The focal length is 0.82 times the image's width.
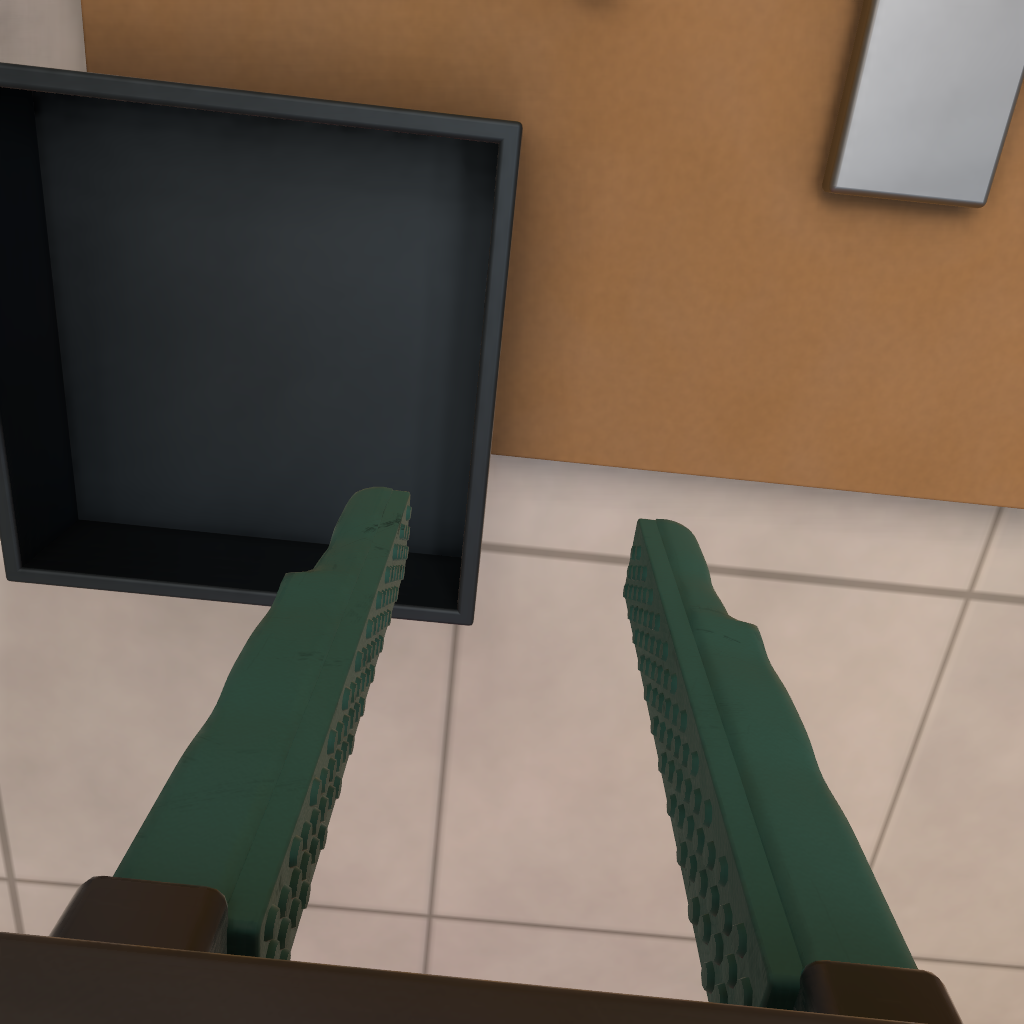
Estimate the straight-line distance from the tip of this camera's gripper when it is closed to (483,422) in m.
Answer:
0.185

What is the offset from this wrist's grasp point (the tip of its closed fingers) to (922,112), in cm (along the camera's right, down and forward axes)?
(16.5, -16.8, 17.8)

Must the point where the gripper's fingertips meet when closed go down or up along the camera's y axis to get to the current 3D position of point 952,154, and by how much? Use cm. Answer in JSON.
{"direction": "up", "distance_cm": 15.4}

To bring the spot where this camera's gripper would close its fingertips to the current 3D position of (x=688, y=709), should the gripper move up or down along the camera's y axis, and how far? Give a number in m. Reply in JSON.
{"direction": "down", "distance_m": 0.020}

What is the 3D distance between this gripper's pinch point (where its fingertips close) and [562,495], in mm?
318

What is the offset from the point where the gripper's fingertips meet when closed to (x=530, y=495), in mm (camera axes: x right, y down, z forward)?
(9, -15, 317)

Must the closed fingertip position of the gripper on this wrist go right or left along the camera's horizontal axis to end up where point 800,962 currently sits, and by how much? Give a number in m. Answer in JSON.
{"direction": "right", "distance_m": 0.024}

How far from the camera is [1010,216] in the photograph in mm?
375

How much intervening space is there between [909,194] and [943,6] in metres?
0.069

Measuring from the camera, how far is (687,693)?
11.3 cm

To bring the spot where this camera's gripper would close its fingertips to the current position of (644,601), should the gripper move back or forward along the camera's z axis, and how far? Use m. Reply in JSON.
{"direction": "back", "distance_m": 0.021}

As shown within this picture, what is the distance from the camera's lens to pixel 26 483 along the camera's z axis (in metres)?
0.376

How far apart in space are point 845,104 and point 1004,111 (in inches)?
2.49

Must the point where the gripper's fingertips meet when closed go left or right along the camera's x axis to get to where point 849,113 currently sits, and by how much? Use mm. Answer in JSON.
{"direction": "right", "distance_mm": 136}

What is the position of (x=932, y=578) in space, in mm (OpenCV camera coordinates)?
(248, 39, 503)

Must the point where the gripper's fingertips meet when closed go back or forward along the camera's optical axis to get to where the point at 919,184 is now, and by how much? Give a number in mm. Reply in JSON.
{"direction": "forward", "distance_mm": 189}

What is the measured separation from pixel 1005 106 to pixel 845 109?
2.49 inches

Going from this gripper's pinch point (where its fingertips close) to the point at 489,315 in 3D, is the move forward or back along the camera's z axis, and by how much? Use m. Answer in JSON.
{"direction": "forward", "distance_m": 0.163}

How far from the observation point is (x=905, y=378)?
40.4 cm

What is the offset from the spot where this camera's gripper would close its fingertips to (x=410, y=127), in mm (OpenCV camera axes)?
(-38, -143, 137)
